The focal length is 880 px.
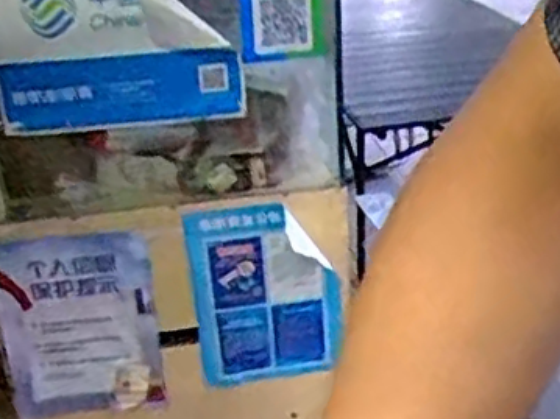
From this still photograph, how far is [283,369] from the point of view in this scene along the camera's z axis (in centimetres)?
127.3

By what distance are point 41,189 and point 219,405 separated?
39.8 centimetres

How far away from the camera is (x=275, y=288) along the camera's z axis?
1.225m

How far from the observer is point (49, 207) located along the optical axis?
1.179 m

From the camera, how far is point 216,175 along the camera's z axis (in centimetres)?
116.8

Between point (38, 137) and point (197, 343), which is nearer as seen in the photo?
point (38, 137)

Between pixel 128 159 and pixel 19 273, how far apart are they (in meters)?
0.212

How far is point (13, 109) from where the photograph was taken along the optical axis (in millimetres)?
1071

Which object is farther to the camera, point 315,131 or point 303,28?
point 315,131

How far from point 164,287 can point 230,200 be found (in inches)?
6.02

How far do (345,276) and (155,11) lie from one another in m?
0.417

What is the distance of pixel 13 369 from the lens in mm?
1178

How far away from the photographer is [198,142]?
1.160 m

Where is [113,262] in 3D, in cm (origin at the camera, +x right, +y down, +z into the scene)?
(-22.1, 7.1, 117.3)

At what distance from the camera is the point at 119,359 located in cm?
123.2

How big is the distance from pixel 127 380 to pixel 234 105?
41.9 centimetres

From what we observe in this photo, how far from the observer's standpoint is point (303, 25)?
1101 millimetres

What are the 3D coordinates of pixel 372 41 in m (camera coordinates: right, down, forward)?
(0.207, -0.377, 2.015)

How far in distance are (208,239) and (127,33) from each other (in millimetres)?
278

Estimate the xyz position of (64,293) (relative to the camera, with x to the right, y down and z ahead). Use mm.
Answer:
(-293, 115, 1203)
